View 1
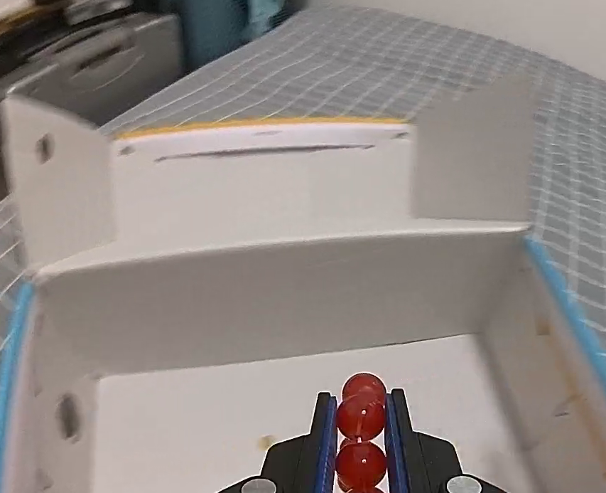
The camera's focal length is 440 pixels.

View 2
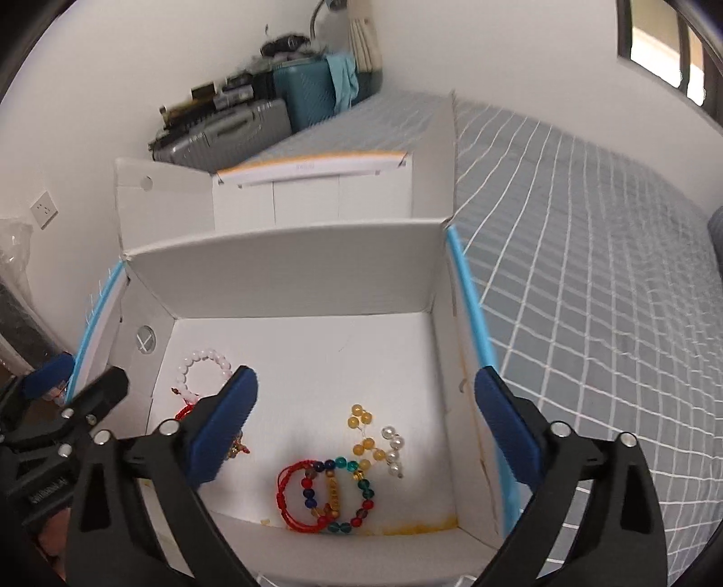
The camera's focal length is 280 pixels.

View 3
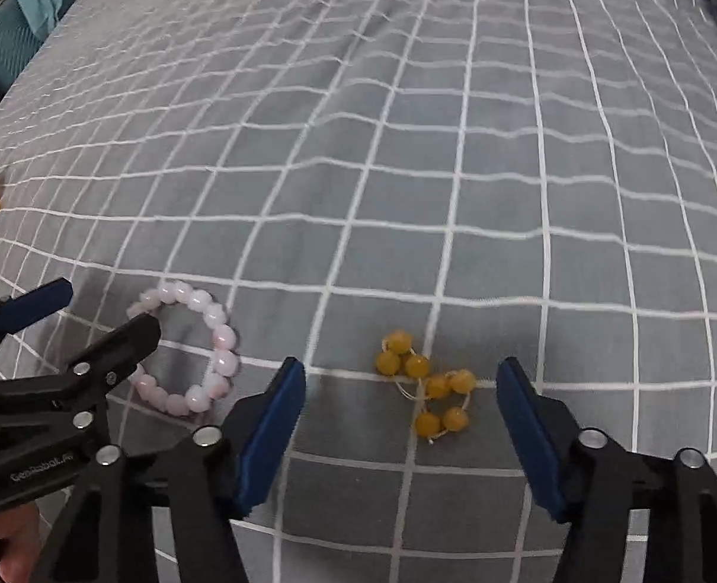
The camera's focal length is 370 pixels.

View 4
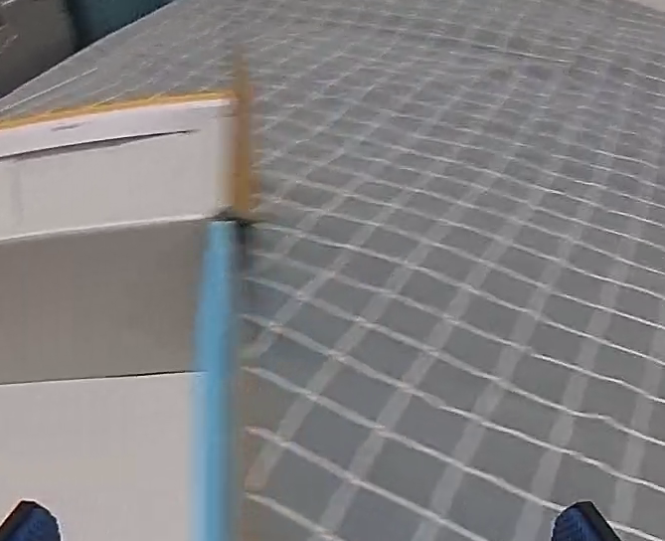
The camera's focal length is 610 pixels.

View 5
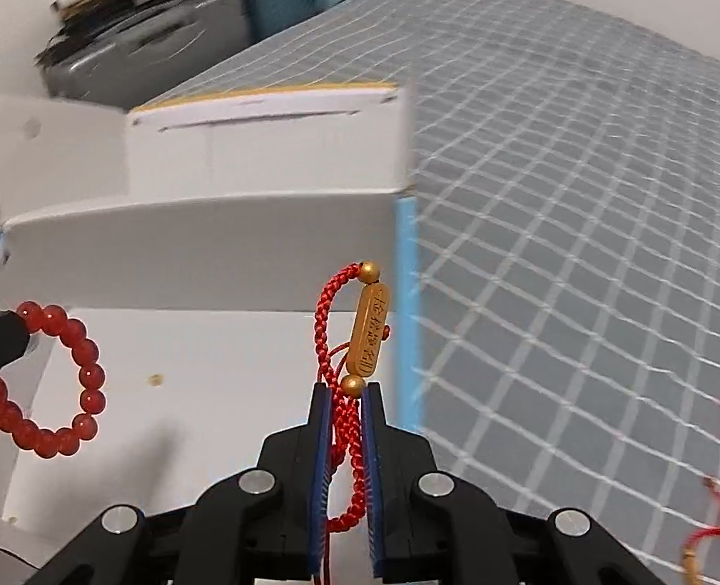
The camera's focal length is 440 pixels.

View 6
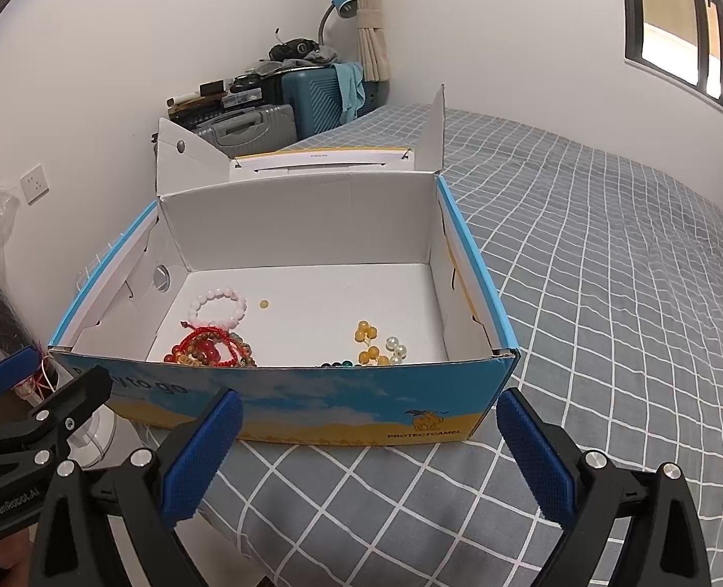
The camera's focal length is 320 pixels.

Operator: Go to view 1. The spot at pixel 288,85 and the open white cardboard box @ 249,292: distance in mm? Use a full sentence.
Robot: From the spot at pixel 288,85 to the open white cardboard box @ 249,292 it is 635 mm.
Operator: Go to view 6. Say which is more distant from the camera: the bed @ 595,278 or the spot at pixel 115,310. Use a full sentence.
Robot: Of the two, the bed @ 595,278 and the spot at pixel 115,310, the farther is the bed @ 595,278.
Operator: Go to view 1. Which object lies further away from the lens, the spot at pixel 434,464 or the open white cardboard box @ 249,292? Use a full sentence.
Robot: Between the spot at pixel 434,464 and the open white cardboard box @ 249,292, the object deeper in the scene is the open white cardboard box @ 249,292.
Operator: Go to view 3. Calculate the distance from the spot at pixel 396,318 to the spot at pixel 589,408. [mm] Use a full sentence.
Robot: The segment joining the spot at pixel 396,318 and the spot at pixel 589,408 has a length of 94 mm.
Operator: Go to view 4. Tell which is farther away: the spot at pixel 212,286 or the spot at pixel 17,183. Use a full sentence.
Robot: Of the spot at pixel 212,286 and the spot at pixel 17,183, the one farther from the camera is the spot at pixel 17,183.
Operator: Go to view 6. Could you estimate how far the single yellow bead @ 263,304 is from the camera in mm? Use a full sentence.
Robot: From where the picture was taken, the single yellow bead @ 263,304 is about 339 mm away.
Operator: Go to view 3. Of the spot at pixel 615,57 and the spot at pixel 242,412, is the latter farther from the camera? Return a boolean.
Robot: False
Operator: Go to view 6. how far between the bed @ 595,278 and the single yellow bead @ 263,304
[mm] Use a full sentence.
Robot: The real-world distance between the bed @ 595,278 and the single yellow bead @ 263,304 is approximately 450 mm.
